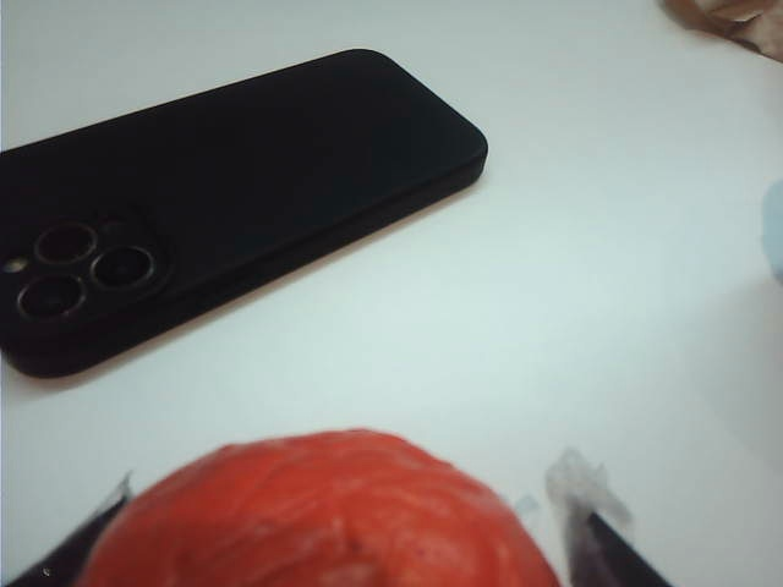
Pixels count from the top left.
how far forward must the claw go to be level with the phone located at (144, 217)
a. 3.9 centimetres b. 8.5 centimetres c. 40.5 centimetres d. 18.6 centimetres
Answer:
b
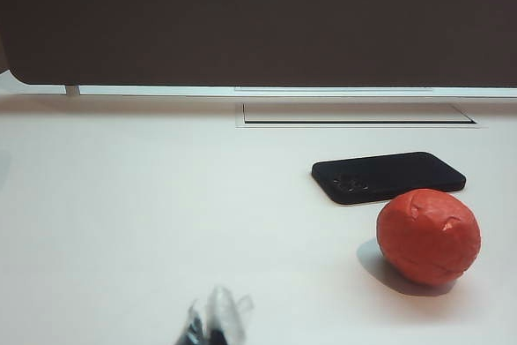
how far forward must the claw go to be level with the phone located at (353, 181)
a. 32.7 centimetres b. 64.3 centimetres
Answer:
a
